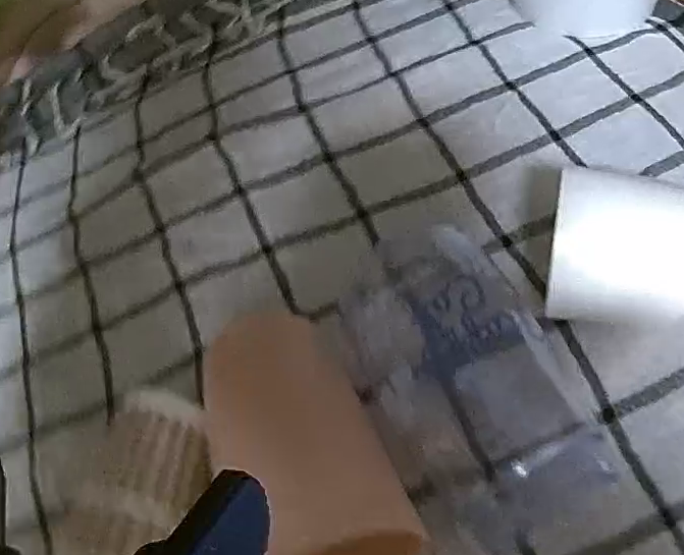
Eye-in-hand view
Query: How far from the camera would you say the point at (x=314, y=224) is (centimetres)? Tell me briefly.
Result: In camera coordinates, the point at (x=314, y=224) has a depth of 35.2 centimetres.
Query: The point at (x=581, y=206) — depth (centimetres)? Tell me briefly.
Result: The point at (x=581, y=206) is at a depth of 23.0 centimetres.
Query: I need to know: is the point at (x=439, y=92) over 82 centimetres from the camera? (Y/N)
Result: N
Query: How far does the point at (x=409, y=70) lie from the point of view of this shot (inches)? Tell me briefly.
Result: The camera is separated from the point at (x=409, y=70) by 15.9 inches.
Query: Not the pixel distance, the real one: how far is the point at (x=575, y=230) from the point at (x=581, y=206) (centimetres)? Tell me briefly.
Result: Taking depth into account, the point at (x=575, y=230) and the point at (x=581, y=206) are 1.0 centimetres apart.
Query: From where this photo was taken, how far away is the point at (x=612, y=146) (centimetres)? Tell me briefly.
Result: The distance between the lens and the point at (x=612, y=146) is 32.4 centimetres.
